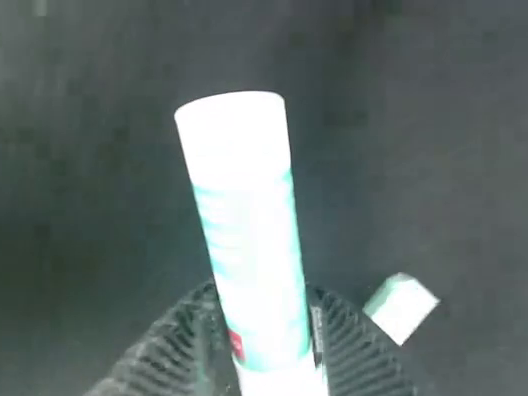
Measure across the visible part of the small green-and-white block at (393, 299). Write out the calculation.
Physical span ≈ 2.4 cm
Edge pixels: (379, 287), (420, 323)
Span in pixels = √((420 - 379)² + (323 - 287)²) = 55 px
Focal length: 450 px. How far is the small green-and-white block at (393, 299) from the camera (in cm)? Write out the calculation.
Distance from the camera = focal length · physical span / span in pixels = 450 · 2.4 / 55 = 19.6 cm
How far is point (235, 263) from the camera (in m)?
0.108
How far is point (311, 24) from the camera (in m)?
0.175
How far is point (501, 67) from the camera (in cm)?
19.0
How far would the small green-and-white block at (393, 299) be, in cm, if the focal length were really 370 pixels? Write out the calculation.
Distance from the camera = focal length · physical span / span in pixels = 370 · 2.4 / 55 = 16.1 cm
